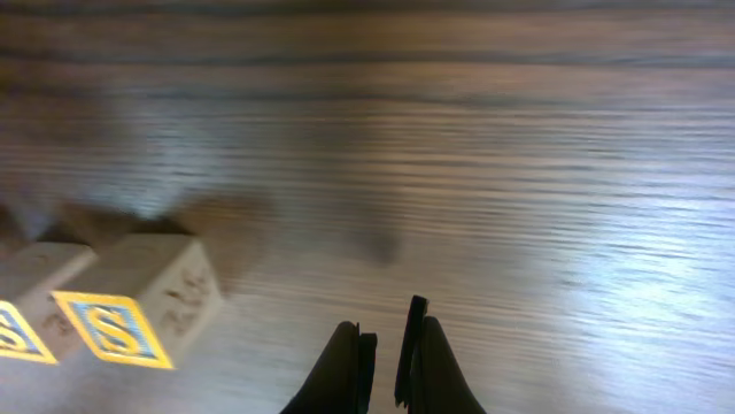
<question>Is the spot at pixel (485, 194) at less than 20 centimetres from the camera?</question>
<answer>yes</answer>
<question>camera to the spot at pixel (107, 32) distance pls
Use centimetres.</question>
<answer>Maybe 10 centimetres.</answer>
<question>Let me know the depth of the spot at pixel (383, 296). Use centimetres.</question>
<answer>Estimated at 12 centimetres.</answer>
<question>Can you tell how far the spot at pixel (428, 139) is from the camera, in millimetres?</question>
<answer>It's roughly 93 millimetres from the lens.</answer>
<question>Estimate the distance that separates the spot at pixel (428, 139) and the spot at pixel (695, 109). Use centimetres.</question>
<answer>Looks like 6 centimetres.</answer>
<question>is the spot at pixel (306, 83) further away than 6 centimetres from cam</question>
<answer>yes</answer>
